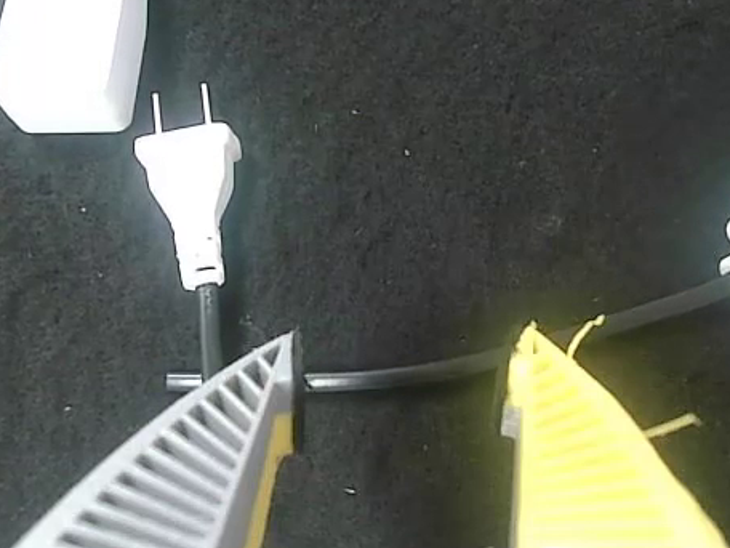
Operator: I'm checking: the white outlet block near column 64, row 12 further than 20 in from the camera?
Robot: Nope
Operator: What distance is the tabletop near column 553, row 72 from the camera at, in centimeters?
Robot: 19.8 cm
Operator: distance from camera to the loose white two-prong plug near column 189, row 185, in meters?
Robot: 0.178 m
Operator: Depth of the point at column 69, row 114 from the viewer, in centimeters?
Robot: 18.8 cm
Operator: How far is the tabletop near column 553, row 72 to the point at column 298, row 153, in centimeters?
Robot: 7.3 cm
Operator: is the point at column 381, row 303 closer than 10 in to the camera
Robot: Yep
